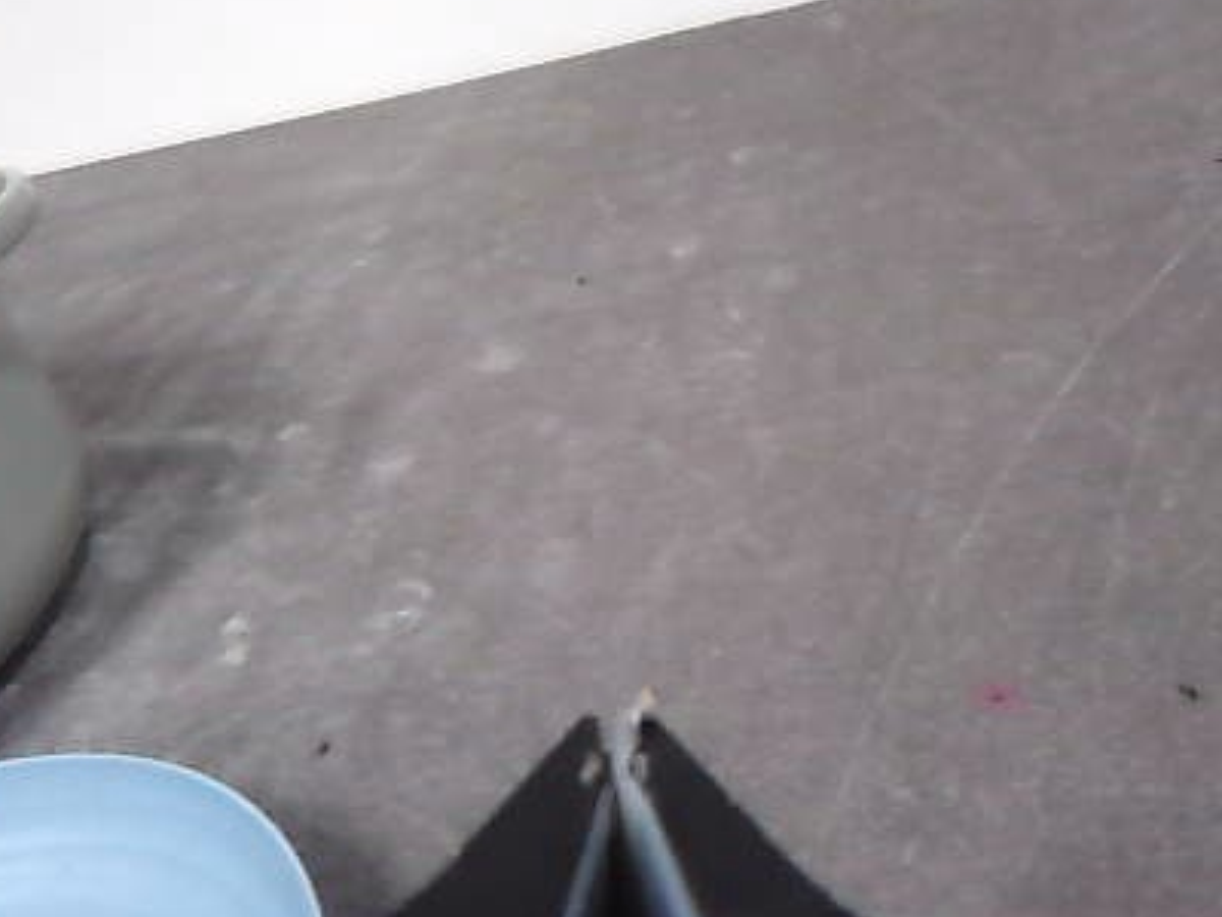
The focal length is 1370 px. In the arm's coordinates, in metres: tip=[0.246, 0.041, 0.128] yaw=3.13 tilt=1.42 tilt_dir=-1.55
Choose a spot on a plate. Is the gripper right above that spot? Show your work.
Plate: pixel (59, 884)
Going straight down, the gripper lands: below the picture
Gap right in the picture ≈ -0.150 m
Gap up in the picture ≈ 0.118 m
Picture right, in the arm's axes = (cos(yaw), sin(yaw)) = (cos(3.13), sin(3.13)) = (-1.000, 0.012)
Picture up, in the arm's axes = (-sin(yaw), cos(yaw)) = (-0.012, -1.000)
Move = gap right × picture right + gap up × picture up = -0.150 × (-1.000, 0.012) + 0.118 × (-0.012, -1.000) = (0.149, -0.120) m
Goal = tip + move = (0.246, 0.041) + (0.149, -0.120) = (0.395, -0.079) m
Distance to move = √(0.149² + (-0.120)²) = 0.191 m
Lined up (within 0.02 m)? 0.191 ≥ 0.02, so no
